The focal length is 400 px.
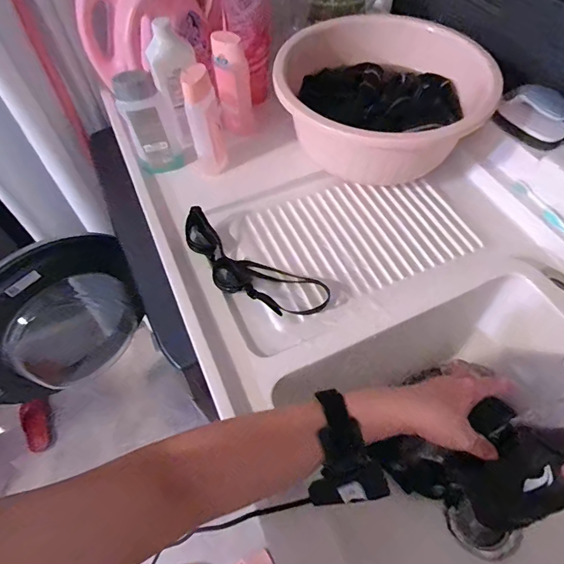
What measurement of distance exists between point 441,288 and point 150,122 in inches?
19.28

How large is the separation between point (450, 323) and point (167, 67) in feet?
1.883

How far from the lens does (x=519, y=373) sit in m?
0.583

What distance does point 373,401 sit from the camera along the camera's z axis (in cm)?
35.9

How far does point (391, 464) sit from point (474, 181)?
0.482 meters

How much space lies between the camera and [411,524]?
2.241 feet

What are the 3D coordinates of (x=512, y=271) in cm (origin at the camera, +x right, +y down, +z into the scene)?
(32.6, -1.5, 56.2)

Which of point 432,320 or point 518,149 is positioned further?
point 518,149

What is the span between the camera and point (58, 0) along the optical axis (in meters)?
0.688

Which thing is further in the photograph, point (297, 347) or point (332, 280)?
point (332, 280)

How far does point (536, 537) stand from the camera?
57.4 centimetres

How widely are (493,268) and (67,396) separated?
4.585ft

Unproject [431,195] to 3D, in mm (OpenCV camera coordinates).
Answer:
(249, -143, 660)

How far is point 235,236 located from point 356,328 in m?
0.229

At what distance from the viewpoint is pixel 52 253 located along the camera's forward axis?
35.68 inches

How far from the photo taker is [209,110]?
1.942 feet

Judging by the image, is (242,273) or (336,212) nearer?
(242,273)

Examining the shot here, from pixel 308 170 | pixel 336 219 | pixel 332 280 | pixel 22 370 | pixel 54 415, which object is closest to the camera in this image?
pixel 332 280

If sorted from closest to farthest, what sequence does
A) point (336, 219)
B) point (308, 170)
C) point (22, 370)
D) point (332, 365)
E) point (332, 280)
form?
point (332, 365), point (332, 280), point (336, 219), point (308, 170), point (22, 370)

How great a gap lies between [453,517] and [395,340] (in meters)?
0.309

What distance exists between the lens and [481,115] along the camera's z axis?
0.545 m

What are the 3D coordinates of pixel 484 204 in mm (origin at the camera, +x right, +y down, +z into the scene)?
(337, -129, 663)

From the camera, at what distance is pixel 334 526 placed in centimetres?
72.6
